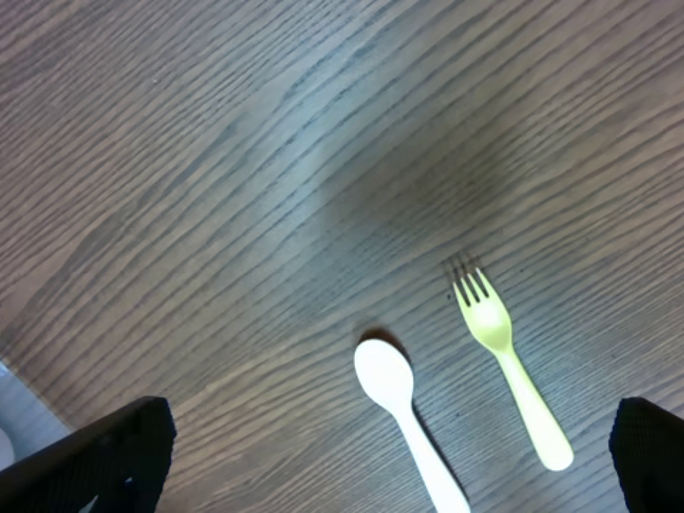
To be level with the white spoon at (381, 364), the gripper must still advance sixteen centimetres.
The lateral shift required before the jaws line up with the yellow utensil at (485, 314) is six centimetres right.
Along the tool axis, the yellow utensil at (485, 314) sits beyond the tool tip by seventeen centimetres.
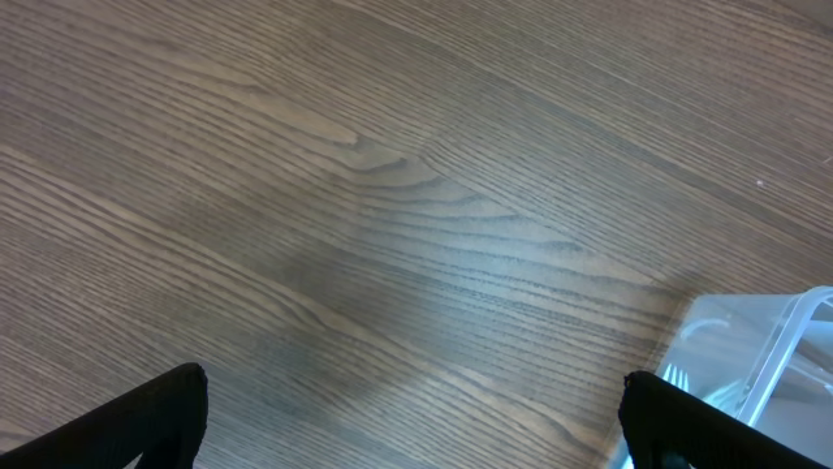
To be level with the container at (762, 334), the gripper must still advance twelve centimetres.
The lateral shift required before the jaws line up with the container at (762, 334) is twenty centimetres right.
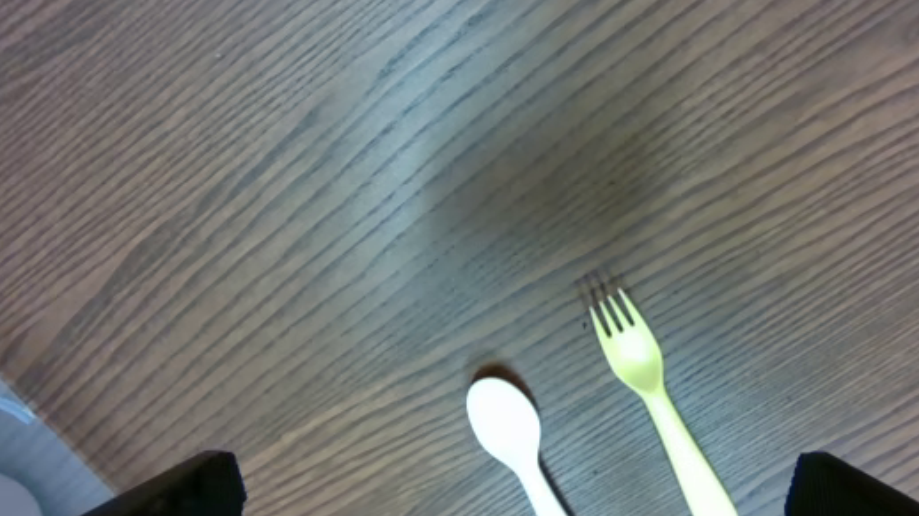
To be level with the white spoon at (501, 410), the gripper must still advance sixteen centimetres.
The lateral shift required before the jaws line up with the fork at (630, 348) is six centimetres right.
